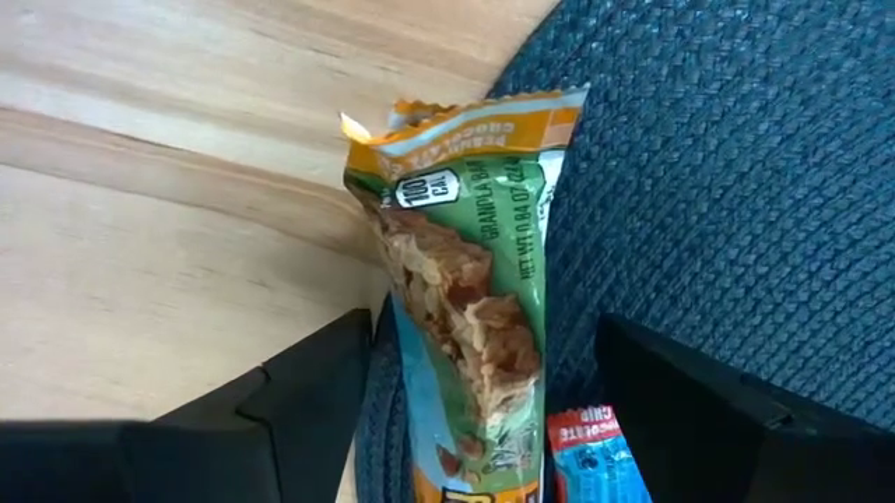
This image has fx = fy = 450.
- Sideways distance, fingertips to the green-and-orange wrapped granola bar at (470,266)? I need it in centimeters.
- 0.7 cm left
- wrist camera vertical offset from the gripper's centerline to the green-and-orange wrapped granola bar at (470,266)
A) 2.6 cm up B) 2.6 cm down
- A)
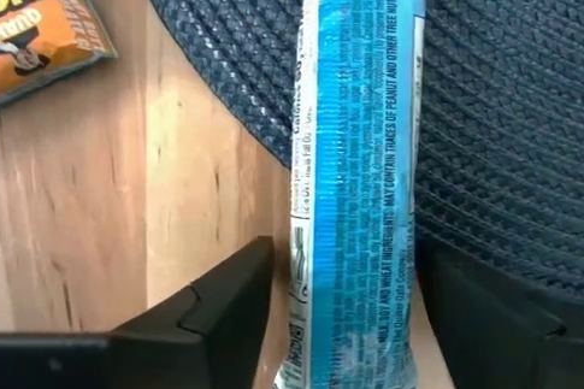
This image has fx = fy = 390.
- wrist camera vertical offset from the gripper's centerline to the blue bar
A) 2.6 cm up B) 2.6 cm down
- A)
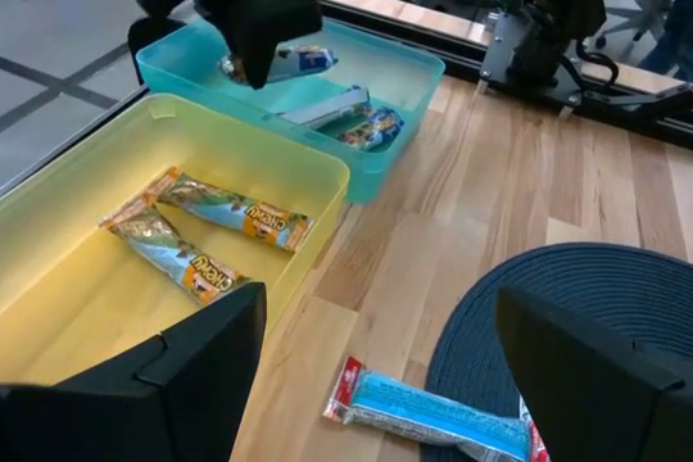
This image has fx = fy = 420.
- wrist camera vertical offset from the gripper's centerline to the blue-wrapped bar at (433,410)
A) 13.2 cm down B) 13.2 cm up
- A)
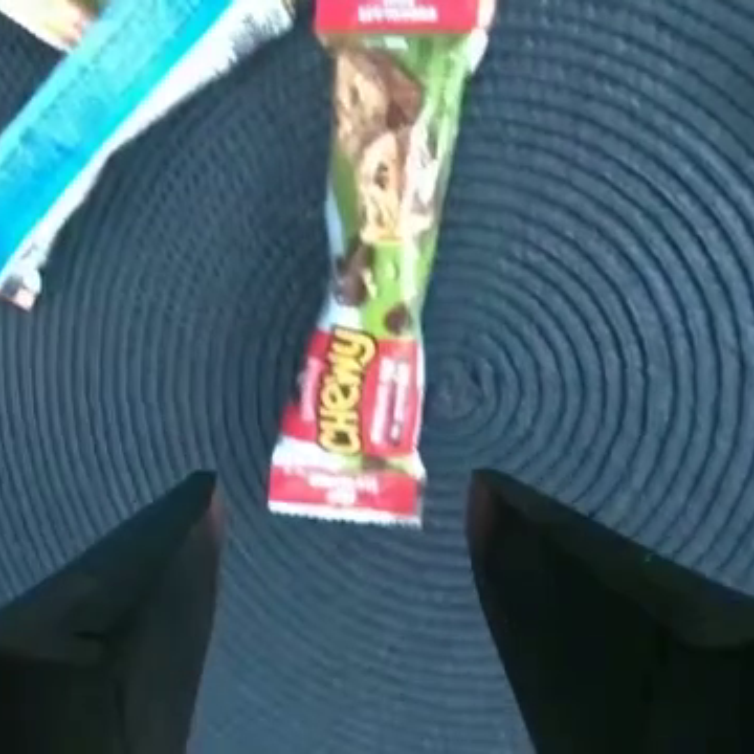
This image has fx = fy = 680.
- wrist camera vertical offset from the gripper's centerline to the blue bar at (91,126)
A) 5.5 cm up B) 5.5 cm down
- A)
